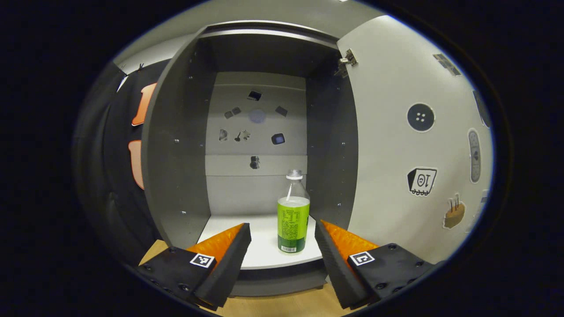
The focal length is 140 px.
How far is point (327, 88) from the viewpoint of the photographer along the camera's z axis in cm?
34.6

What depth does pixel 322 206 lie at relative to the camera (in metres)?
0.381

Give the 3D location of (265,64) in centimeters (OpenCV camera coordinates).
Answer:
(-5.7, -38.2, 39.0)

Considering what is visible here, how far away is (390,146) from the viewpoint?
0.555 ft

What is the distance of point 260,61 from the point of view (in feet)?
1.194

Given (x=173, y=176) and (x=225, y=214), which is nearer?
(x=173, y=176)

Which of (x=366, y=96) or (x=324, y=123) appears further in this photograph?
(x=324, y=123)

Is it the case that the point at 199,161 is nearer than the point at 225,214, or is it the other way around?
the point at 199,161

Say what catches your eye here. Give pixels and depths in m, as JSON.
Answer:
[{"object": "white shelf", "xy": [264, 251], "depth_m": 0.245}, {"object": "bottle", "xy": [293, 211], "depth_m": 0.226}, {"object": "cabinet", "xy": [176, 145], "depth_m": 0.215}]

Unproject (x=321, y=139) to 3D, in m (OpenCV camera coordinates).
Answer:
(0.119, -0.067, 0.398)

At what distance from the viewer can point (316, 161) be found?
42.7cm

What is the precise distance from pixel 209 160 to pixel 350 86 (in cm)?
46.8

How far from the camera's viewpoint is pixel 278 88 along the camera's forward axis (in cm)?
46.8

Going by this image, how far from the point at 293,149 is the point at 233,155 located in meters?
0.206

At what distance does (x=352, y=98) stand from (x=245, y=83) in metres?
0.381

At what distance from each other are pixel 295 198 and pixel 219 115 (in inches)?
15.33

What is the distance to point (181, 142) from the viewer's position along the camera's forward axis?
0.778ft

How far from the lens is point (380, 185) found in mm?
187
